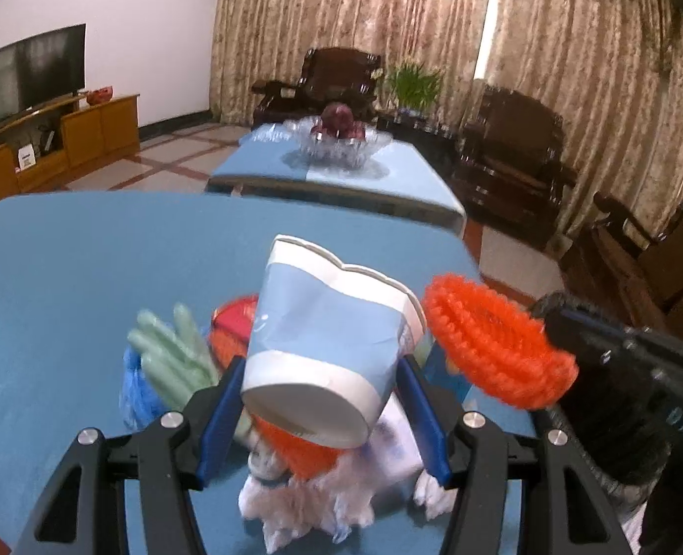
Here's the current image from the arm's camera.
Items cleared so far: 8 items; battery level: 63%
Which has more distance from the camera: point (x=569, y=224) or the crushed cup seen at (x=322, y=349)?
point (x=569, y=224)
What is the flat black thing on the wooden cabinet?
A television
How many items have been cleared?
8 items have been cleared so far.
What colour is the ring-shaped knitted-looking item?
It is bright orange-red.
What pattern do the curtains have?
The curtains have a floral-looking pattern.
